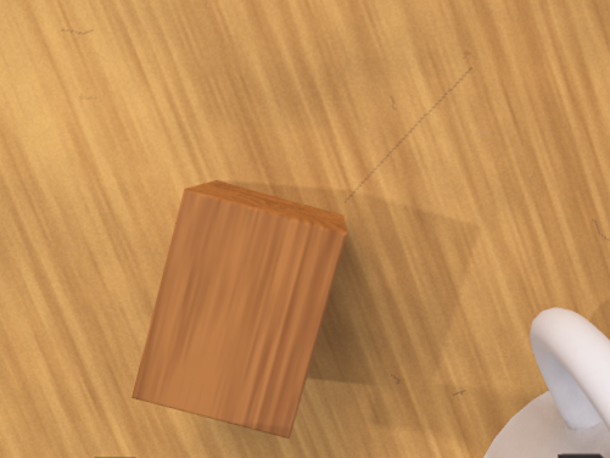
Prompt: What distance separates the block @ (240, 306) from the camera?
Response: About 146 mm.

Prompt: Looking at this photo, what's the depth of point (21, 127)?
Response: About 184 mm.

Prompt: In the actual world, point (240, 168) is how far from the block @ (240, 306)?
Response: About 50 mm.

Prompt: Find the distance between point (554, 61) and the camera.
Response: About 176 mm.

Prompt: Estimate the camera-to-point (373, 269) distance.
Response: About 185 mm.

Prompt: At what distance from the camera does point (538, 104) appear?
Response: About 178 mm.

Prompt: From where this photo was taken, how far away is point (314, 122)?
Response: About 181 mm.

